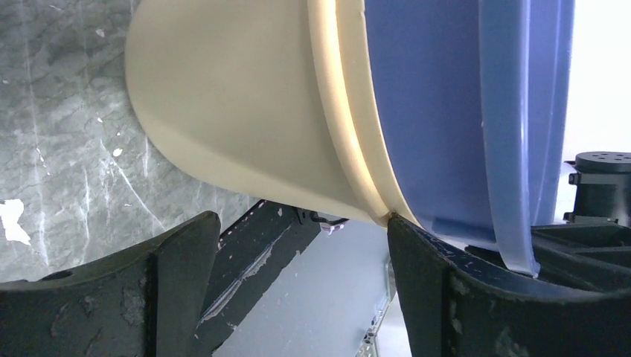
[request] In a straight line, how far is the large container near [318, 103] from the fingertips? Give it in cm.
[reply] 5
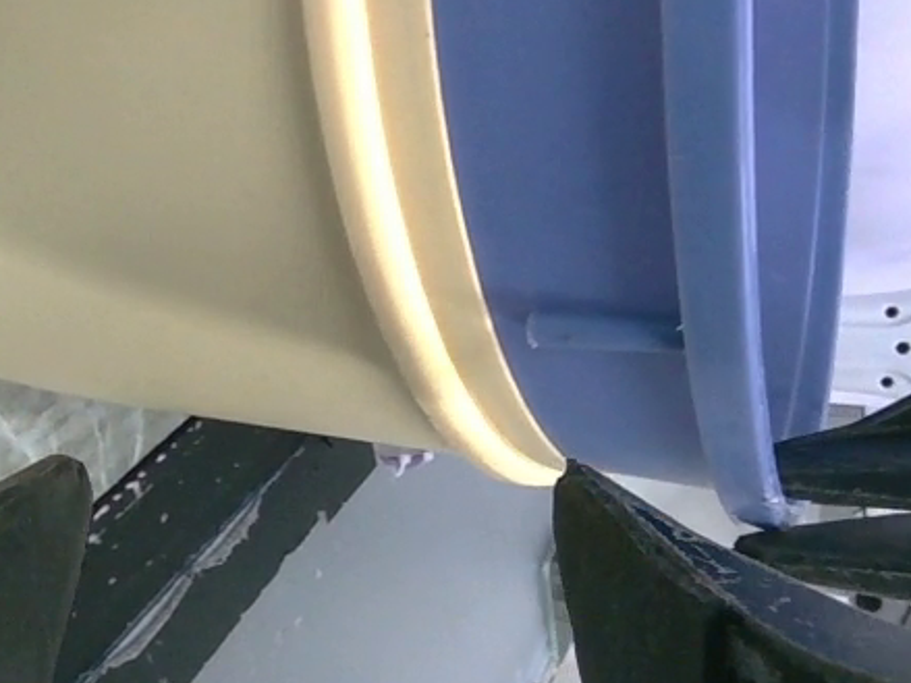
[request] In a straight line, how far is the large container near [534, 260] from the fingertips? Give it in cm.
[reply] 5
